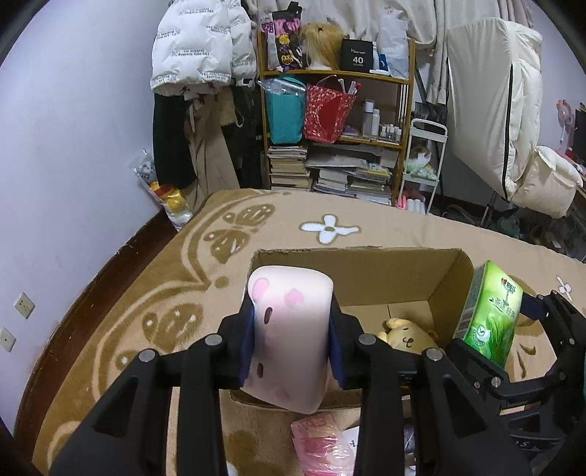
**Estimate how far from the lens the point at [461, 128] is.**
67.8 cm

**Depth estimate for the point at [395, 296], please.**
27.3 cm

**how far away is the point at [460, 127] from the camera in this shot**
67.8 cm

